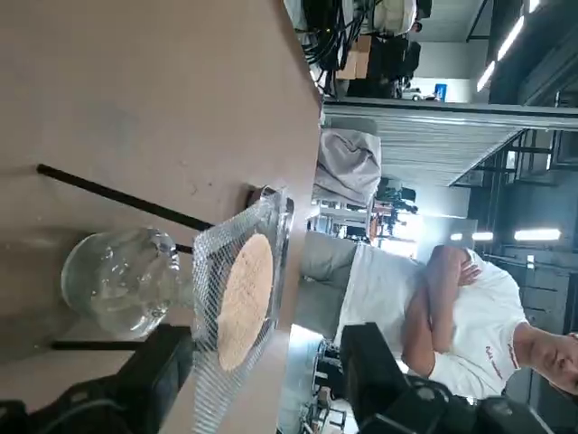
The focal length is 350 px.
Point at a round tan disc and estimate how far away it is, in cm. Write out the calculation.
Position in the image: (247, 291)
Edges: (227, 369), (263, 235)
Span in pixels = sqrt((263 - 227)**2 + (369 - 235)**2) = 139 px
Actual span ~ 8.1 cm
Depth = focal length * actual span / span in pixels = 350 * 8.1 / 139 = 20.4 cm
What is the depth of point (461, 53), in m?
5.523
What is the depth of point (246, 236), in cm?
19.6
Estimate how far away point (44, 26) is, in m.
0.199
